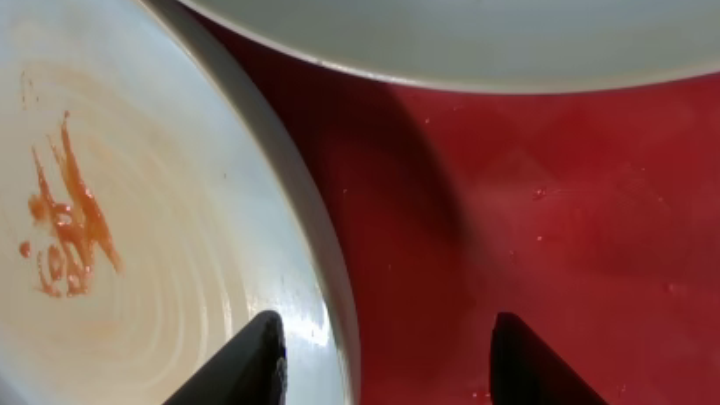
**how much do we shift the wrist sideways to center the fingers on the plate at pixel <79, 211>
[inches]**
left by 3.1

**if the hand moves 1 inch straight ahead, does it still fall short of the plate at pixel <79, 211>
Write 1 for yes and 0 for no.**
1

